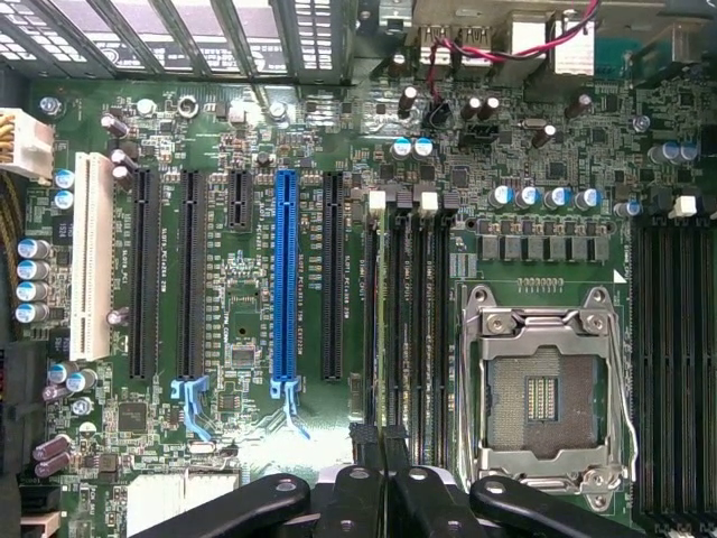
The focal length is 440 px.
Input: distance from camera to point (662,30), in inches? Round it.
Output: 7 in
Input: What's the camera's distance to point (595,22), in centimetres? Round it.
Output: 18 cm
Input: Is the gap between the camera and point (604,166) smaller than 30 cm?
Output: yes
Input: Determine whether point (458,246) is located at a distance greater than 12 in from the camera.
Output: no
